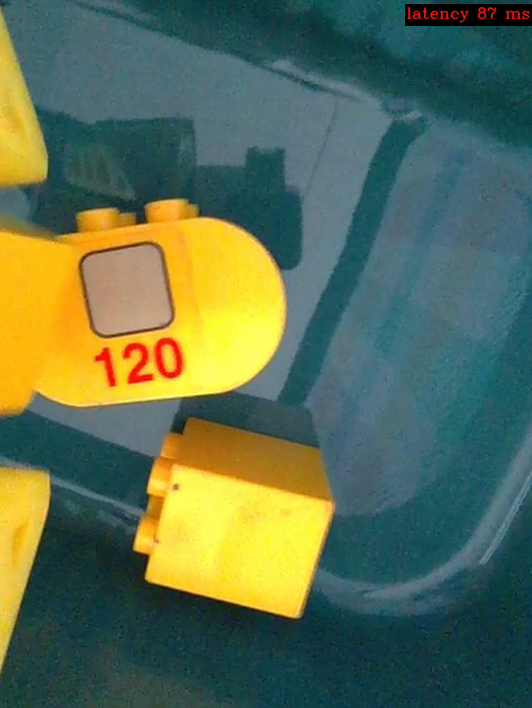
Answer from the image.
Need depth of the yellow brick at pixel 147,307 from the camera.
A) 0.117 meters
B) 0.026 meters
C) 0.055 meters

A)

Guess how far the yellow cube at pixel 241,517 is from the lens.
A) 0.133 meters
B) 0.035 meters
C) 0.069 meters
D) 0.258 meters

A)

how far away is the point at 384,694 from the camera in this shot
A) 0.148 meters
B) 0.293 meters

A)

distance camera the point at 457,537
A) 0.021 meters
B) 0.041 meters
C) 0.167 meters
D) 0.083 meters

C)

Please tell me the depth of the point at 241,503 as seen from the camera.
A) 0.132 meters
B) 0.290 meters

A)

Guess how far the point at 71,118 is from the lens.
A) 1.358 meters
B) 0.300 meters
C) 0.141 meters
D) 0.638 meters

C)

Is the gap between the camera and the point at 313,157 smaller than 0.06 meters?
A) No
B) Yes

A)

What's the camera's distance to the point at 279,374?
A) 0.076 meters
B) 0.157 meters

B)

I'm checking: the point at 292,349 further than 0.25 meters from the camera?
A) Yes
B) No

B)

